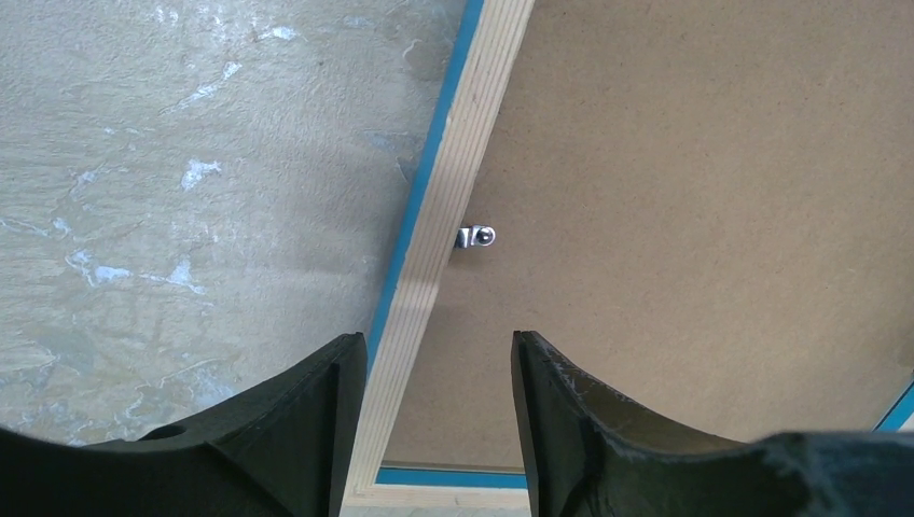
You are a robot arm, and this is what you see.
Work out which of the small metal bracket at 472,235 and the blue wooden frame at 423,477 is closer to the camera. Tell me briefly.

The small metal bracket.

